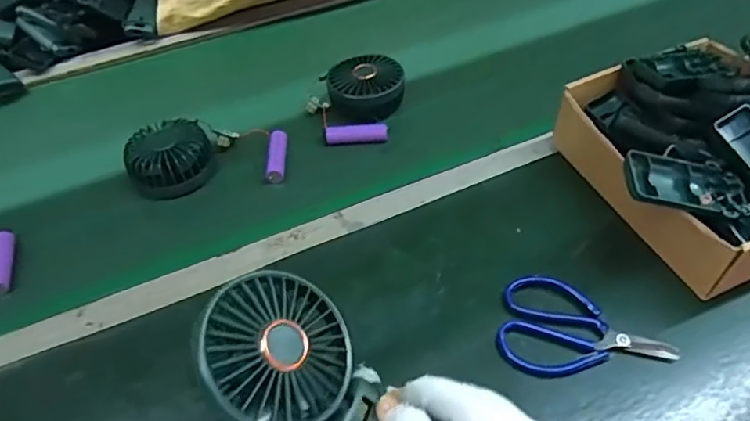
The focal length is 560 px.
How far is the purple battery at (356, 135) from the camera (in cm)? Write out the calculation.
Endpoints: (324, 135), (388, 132)
True span ≈ 7.0 cm
Span in pixels = √((388 − 324)² + (135 − 132)²) = 64 px
Distance from the camera = focal length × true span ÷ span in pixels = 560 × 7.0 ÷ 64 = 61.2 cm
